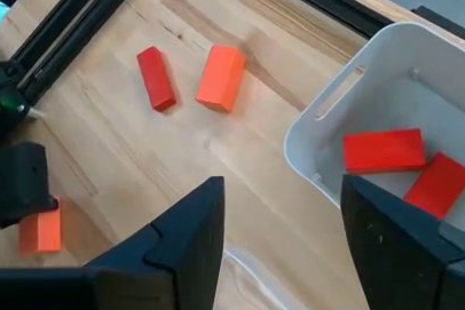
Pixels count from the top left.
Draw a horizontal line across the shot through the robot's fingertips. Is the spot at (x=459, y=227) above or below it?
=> Below
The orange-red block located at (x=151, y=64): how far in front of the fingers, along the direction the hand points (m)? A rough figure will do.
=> 0.32 metres
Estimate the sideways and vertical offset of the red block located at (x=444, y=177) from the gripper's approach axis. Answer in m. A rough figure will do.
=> 0.14 metres right, 0.08 metres down
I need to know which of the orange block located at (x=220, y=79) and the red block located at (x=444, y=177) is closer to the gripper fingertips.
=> The red block
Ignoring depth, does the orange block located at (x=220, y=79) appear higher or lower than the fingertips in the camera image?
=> Higher
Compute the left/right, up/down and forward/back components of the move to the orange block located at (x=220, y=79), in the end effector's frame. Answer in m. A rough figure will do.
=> 0.04 metres left, 0.03 metres down, 0.27 metres forward
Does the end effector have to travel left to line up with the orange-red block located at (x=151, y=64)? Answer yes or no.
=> Yes
